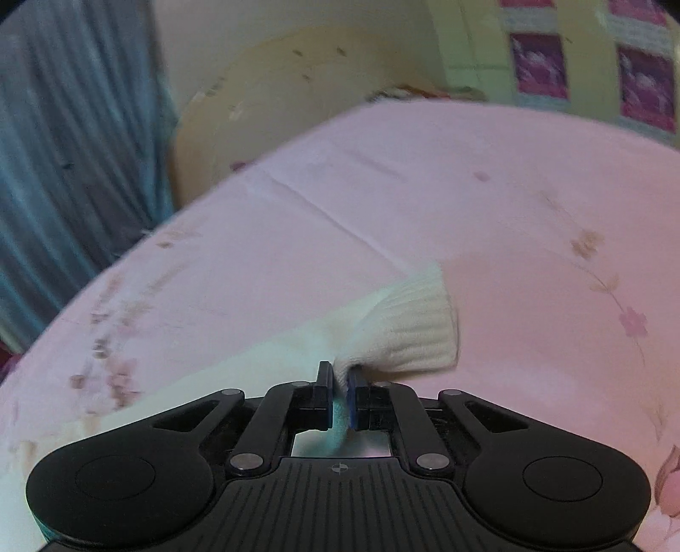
1. Out of the spot at pixel (174, 541) and the spot at pixel (295, 328), which is closer in? Answer in a sentence.
Between the spot at pixel (174, 541) and the spot at pixel (295, 328), the one that comes first in depth is the spot at pixel (174, 541).
2. Estimate the camera's range to the spot at pixel (545, 313). Round it. Answer in a sentence.
From where the picture was taken, the spot at pixel (545, 313) is about 16 centimeters away.
3. The spot at pixel (249, 271) vs the spot at pixel (593, 370), which is nearer the lens? Answer in a sentence.
Checking the spot at pixel (249, 271) against the spot at pixel (593, 370), the one with less depth is the spot at pixel (593, 370).
4. Say the depth of the spot at pixel (405, 125). Round it. Answer in a sentence.
The estimated depth of the spot at pixel (405, 125) from the camera is 43 centimeters.
